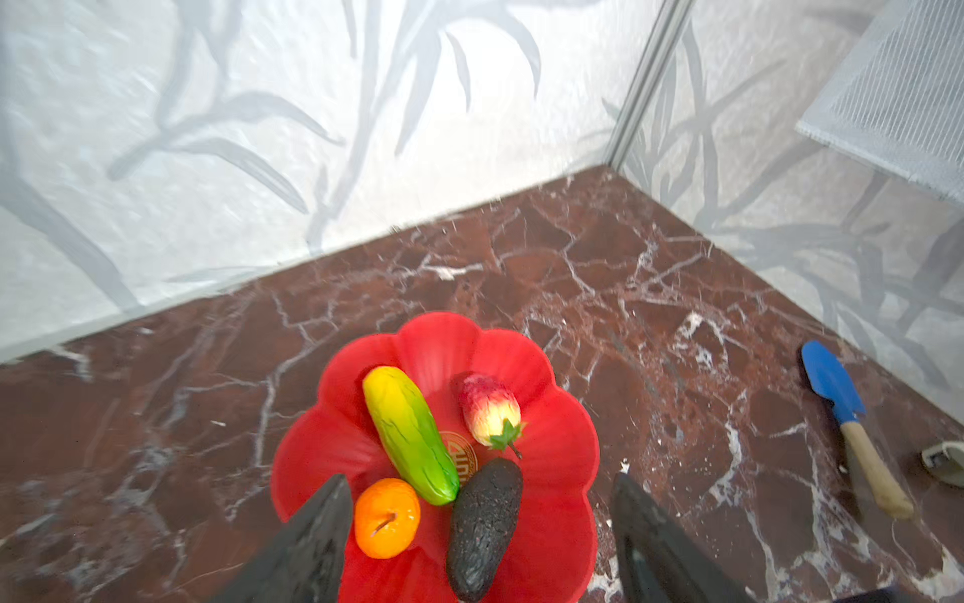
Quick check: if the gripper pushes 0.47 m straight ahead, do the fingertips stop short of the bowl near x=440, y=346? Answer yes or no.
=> no
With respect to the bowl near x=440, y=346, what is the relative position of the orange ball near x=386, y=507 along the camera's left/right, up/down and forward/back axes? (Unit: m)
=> left: 0.028 m; down: 0.099 m; back: 0.095 m
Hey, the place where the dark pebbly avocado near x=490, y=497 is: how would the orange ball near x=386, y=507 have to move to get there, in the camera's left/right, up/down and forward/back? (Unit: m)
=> right: 0.077 m; up: 0.004 m; forward: 0.006 m
